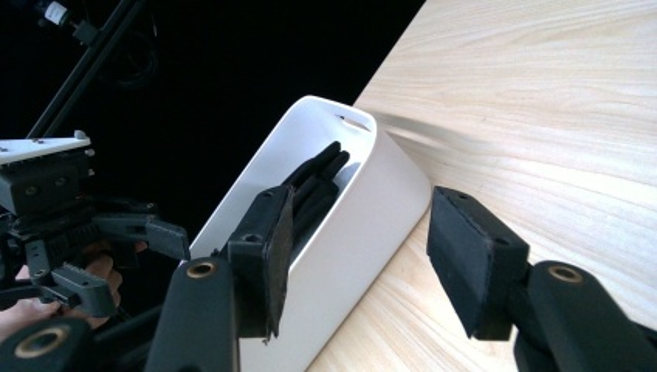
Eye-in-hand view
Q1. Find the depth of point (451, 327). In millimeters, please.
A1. approximately 235 mm

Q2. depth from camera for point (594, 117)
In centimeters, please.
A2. approximately 23.7 cm

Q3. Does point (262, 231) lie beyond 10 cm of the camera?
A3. no

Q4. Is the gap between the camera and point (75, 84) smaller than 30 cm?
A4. no

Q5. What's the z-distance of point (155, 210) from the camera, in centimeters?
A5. approximately 28.2 cm

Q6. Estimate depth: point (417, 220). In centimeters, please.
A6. approximately 29.8 cm

